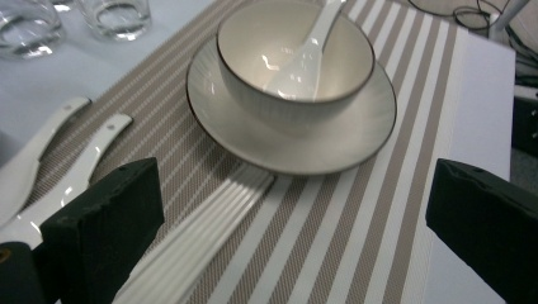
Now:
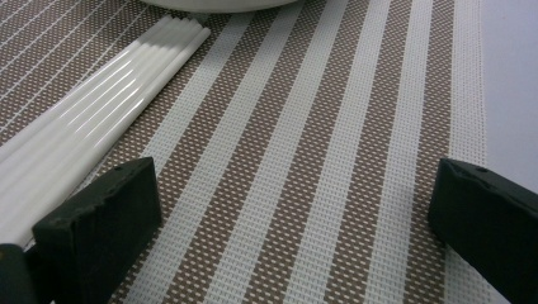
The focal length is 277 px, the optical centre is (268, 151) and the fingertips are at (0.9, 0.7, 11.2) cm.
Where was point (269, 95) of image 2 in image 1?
[306, 231]
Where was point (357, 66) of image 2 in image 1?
[360, 217]
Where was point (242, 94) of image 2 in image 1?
[290, 228]
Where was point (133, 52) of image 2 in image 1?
[227, 188]
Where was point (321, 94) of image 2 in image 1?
[336, 234]
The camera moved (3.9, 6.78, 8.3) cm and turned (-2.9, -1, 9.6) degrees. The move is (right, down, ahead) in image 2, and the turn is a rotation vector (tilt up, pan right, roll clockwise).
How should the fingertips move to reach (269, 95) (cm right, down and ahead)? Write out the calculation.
Same point in image 1: (306, 231)
Lens distortion: small
Without the rotation = (306, 231) rotated by (2.9, 1, -9.6) degrees = (322, 209)
Disparity in y = 209 - 95 = 114 px
Pixels from centre = 209 - 151 = 58 px
Depth = (focal length * move down - pixels from centre * move ahead) / disparity = (277 * 6.78 - 58 * 8.3) / 114 = (1878.06 - 481.4) / 114 = 1396.66 / 114 = 12.3 cm
Right of the camera = (x - centre x) * depth / focal length = (269 - 268) * 12.3 / 277 = 0.0 cm
Down from the camera = (y - centre y) * depth / focal length = (95 - 151) * 12.3 / 277 = -2.5 cm
Offset = (right, down, depth) - fingertips = (0.0, -2.5, 12.3) - (0.9, 0.7, 11.2) = (-0.9, -3.2, 1.1) cm
Between the fingers? no
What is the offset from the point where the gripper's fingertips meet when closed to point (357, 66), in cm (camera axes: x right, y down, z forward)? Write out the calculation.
Same point in image 1: (360, 217)
Lens distortion: small
Without the rotation = (360, 217) rotated by (2.9, 1, -9.6) degrees = (373, 186)
Disparity in y = 186 - 66 = 120 px
Pixels from centre = 186 - 151 = 35 px
Depth = (focal length * move down - pixels from centre * move ahead) / disparity = (277 * 6.78 - 35 * 8.3) / 120 = (1878.06 - 290.5) / 120 = 1587.56 / 120 = 13.2 cm
Right of the camera = (x - centre x) * depth / focal length = (357 - 268) * 13.2 / 277 = 4.2 cm
Down from the camera = (y - centre y) * depth / focal length = (66 - 151) * 13.2 / 277 = -4.1 cm
Offset = (right, down, depth) - fingertips = (4.2, -4.1, 13.2) - (0.9, 0.7, 11.2) = (3.3, -4.8, 2.0) cm
Between the fingers? no
